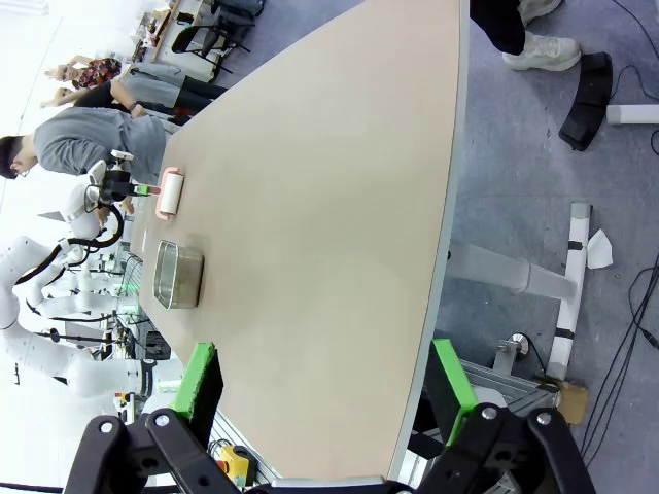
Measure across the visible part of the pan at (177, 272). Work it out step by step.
Real span ≈ 11.7 cm
Edge pixels: (174, 309), (182, 246)
Span in the image = √((182 − 174)² + (309 − 246)²) = 64 px
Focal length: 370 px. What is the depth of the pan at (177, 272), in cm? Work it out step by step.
Distance = focal length × real span / span in the image = 370 × 11.7 / 64 = 67.6 cm
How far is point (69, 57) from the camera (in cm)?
318.1
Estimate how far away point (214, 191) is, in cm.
69.2
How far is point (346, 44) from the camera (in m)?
0.420
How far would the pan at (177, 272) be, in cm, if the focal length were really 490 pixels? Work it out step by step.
Distance = focal length × real span / span in the image = 490 × 11.7 / 64 = 89.6 cm
